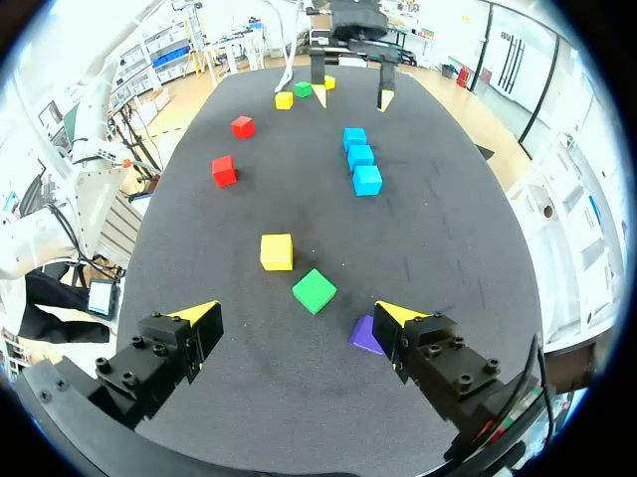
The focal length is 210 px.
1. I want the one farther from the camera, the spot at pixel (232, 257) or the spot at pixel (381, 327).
The spot at pixel (232, 257) lies farther out.
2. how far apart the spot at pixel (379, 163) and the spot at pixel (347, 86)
Best guess: 318 millimetres.
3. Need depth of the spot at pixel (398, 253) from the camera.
Close to 233 millimetres.
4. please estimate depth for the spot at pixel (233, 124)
329 millimetres or so.
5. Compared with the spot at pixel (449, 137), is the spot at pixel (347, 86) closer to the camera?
no
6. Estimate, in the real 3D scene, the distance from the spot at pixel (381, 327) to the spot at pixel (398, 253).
Roughly 161 millimetres in a straight line.
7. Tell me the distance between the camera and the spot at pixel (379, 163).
I'd estimate 305 millimetres.
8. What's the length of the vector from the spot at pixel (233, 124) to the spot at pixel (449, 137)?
Roughly 449 millimetres in a straight line.
